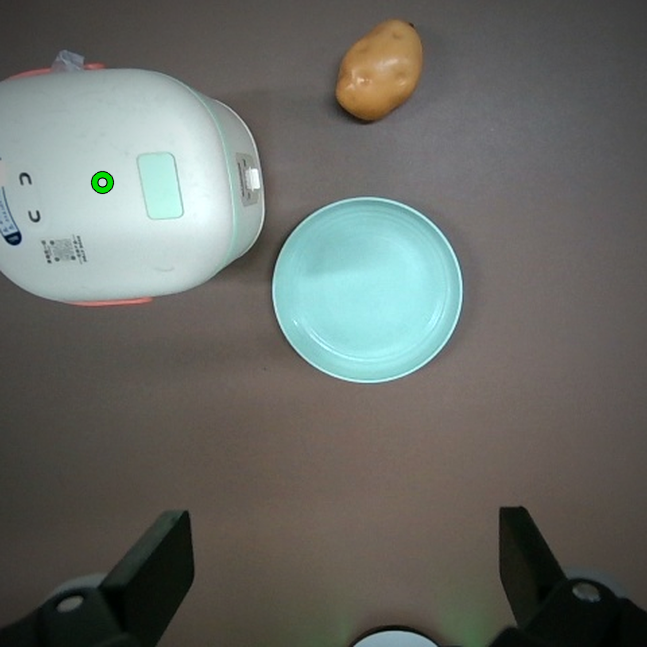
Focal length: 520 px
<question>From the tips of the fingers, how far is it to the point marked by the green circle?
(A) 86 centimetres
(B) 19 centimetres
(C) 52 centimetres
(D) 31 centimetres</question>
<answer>D</answer>
